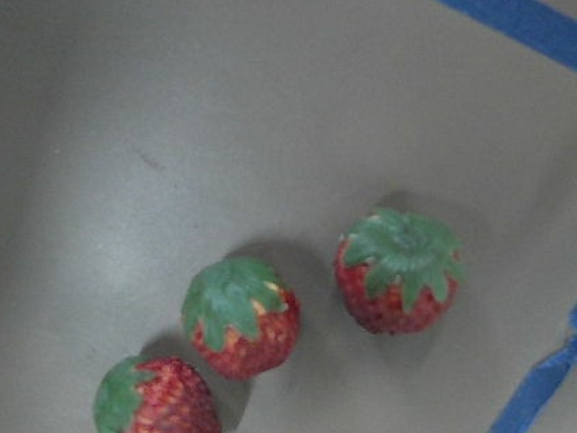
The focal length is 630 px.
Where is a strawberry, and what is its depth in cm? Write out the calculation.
Pixel: (155, 413)
Opposite edges: (100, 432), (209, 389)
Size in the image = sqrt((209 - 100)^2 + (432 - 389)^2) = 117 px
Real size: about 3.3 cm
Depth = focal length * real size / size in the image = 630 * 3.3 / 117 = 17.8 cm
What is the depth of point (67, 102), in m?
0.170
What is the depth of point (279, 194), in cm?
17.2
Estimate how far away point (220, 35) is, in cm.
16.0
